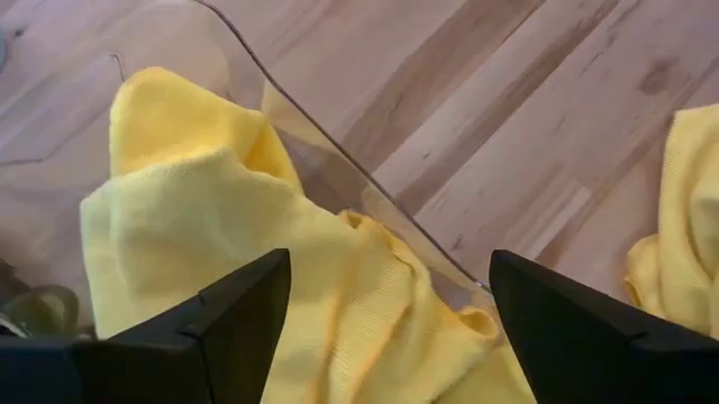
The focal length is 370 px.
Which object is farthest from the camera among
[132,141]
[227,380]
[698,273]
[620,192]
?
[620,192]

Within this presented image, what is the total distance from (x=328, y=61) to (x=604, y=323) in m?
0.254

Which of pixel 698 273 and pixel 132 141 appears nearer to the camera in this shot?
pixel 132 141

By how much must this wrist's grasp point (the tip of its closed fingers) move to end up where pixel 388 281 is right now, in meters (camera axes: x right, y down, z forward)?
(0.005, 0.024, 0.097)

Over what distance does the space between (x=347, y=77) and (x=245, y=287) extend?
0.227 meters

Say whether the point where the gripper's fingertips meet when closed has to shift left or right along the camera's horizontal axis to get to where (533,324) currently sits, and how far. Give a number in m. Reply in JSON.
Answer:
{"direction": "right", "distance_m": 0.030}

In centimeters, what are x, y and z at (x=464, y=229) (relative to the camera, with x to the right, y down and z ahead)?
(7.7, 1.8, 27.3)

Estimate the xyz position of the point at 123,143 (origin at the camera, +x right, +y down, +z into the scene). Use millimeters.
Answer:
(-122, -32, 185)

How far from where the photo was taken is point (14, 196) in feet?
0.810

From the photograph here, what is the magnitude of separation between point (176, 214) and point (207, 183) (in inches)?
0.89

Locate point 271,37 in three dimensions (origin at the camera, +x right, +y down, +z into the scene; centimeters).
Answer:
(-6.8, -12.5, 26.9)

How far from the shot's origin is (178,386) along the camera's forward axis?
0.051m

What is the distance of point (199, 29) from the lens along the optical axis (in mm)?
265

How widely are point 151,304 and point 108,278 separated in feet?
0.094

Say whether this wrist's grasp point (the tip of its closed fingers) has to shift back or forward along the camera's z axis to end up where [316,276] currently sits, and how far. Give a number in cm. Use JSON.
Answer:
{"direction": "forward", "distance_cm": 9.1}

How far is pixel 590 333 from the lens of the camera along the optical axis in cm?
6.7

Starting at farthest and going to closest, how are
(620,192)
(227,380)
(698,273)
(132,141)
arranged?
(620,192), (698,273), (132,141), (227,380)

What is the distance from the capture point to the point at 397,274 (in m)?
0.209

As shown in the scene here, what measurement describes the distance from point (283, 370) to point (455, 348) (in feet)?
0.311

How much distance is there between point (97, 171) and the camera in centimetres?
25.3

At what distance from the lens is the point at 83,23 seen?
258 mm

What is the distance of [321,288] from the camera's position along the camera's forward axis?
0.662ft

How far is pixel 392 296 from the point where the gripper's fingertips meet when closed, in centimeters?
10.0

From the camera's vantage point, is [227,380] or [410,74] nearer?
[227,380]

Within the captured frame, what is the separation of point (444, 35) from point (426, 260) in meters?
0.174

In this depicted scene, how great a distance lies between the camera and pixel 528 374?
8.7cm

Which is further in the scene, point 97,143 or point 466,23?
point 466,23
